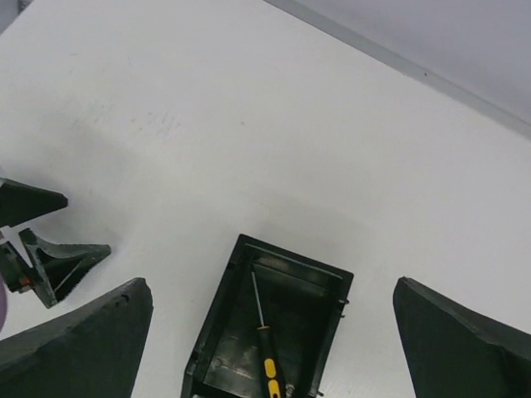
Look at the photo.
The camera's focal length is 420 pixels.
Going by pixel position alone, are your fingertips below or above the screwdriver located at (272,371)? above
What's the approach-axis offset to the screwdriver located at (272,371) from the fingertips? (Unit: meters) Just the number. 0.085
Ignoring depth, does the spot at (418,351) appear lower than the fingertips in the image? yes
